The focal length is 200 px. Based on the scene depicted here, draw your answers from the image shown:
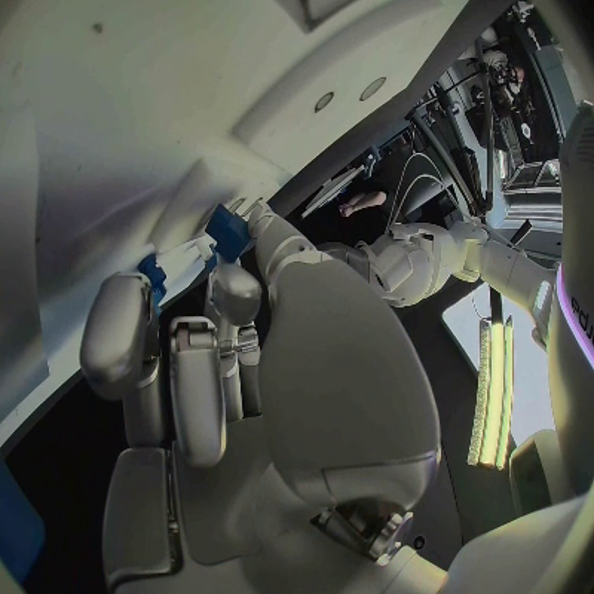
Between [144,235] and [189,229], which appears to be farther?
[189,229]

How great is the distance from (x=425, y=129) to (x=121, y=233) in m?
0.689

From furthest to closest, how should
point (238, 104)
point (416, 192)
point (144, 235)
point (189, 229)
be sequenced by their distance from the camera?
point (416, 192), point (189, 229), point (144, 235), point (238, 104)

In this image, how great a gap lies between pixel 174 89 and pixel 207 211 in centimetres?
7.2

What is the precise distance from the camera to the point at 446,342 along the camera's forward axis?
1.841m

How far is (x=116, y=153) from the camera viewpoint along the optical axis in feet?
0.115

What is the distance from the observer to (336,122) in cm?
12.6

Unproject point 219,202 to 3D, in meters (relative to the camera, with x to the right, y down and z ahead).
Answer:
(-0.045, -0.045, 0.107)

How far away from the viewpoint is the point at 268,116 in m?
0.071

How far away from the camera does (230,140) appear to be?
0.077 meters

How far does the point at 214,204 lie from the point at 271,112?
0.054 metres

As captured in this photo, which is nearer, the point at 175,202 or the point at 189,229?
the point at 175,202

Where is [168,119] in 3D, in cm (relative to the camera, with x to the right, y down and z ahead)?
(-3.7, -4.3, 4.2)

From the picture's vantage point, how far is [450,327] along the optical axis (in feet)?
6.141

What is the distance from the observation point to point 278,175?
0.539 ft

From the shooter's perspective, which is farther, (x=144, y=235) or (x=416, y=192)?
(x=416, y=192)

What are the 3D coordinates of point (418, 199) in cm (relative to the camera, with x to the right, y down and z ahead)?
(81.3, -50.9, 114.5)

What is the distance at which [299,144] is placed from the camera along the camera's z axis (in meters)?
0.118

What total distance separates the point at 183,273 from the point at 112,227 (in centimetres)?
16.7

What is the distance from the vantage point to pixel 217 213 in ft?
0.348

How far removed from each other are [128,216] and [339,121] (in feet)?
0.475

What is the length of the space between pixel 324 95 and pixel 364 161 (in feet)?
4.688

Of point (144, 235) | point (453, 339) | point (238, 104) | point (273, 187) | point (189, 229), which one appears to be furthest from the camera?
point (453, 339)
